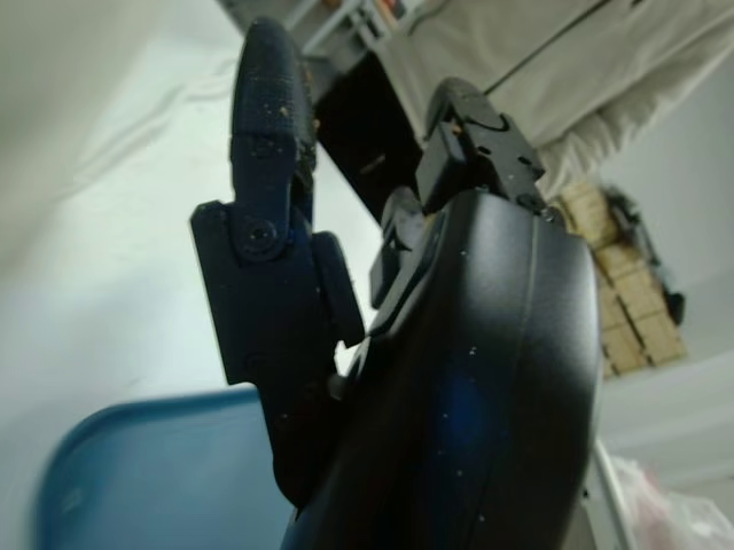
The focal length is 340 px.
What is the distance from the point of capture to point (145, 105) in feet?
0.86

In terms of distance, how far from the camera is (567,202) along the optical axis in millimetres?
3372

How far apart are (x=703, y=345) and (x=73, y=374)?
4572mm

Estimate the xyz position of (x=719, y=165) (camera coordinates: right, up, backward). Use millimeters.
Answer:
(3137, 891, -2853)

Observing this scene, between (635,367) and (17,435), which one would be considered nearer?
(17,435)

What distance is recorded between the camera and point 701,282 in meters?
3.21

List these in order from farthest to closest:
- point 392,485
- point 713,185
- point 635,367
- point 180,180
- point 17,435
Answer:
point 635,367 → point 713,185 → point 180,180 → point 17,435 → point 392,485

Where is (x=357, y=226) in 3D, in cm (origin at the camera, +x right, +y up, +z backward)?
(0.4, 5.7, -45.7)

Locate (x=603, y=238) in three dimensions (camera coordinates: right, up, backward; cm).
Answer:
(234.9, 28.5, -323.0)

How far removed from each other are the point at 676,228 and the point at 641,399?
1680 millimetres

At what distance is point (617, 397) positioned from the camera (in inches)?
136.38

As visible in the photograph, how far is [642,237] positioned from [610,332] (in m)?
0.97

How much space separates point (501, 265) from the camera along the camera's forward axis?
2.80 inches

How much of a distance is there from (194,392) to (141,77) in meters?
0.25

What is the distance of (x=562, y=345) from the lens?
66 millimetres

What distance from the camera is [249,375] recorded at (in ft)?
0.24

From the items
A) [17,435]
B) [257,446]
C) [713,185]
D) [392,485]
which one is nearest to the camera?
[392,485]

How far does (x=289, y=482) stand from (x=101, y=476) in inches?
4.68

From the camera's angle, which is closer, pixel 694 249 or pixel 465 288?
pixel 465 288

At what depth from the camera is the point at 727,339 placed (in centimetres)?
304.2

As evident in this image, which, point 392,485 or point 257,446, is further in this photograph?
point 257,446

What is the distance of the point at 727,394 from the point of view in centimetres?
297.0

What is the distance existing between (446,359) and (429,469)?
18 mm
